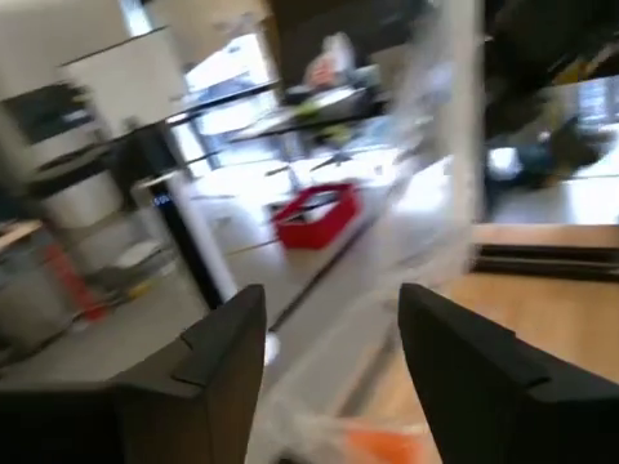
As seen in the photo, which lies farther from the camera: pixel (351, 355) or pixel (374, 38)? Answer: pixel (374, 38)
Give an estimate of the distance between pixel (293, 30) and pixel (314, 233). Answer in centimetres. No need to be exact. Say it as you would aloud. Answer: one hundred eighty-six centimetres
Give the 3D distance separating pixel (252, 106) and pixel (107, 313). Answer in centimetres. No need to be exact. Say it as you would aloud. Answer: two hundred thirty-two centimetres
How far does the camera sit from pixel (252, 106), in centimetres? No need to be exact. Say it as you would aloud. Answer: four hundred five centimetres
